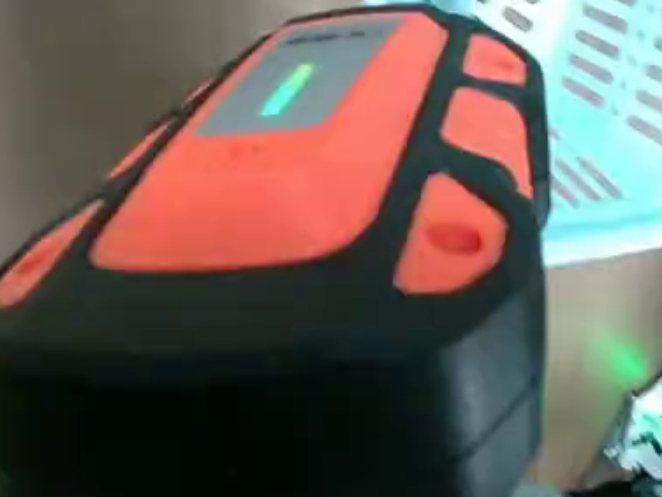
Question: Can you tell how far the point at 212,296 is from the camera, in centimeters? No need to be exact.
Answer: about 6cm

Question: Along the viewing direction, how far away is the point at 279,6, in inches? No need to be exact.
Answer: about 18in

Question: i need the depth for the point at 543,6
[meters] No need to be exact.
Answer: about 0.51m

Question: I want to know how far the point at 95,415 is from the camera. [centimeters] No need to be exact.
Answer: about 6cm

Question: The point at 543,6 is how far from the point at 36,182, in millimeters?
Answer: about 385mm

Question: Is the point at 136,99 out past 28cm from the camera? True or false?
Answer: true

